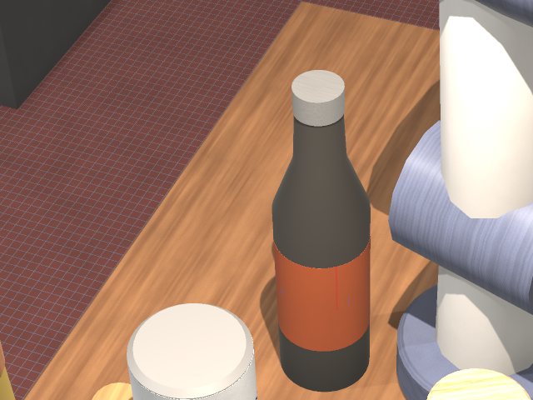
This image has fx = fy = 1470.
Prompt: How far away does the bottle at (321, 245) sit from the point where this was shot? [millimetres] Answer in JSON.
Response: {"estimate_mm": 877}

Prompt: how far away is the spot at pixel (73, 364) from the camera in this shot
[millimetres] Answer in JSON.
Response: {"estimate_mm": 995}

Prompt: What's the camera depth reading for the spot at pixel (487, 311)? [millimetres] Answer in JSON.
Response: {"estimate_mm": 886}

Prompt: Is the spot at pixel (530, 346) more than 500 mm from where the picture was taken? Answer in JSON.
Response: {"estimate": true}

Prompt: Which one is closer to the lens, the spot at pixel (42, 270) or the spot at pixel (431, 117), in this image? Answer in JSON.
Response: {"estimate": "spot at pixel (431, 117)"}

Prompt: How far away does the spot at pixel (356, 97) sit from the point where this was shot? [millimetres] Answer in JSON.
Response: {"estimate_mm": 1193}

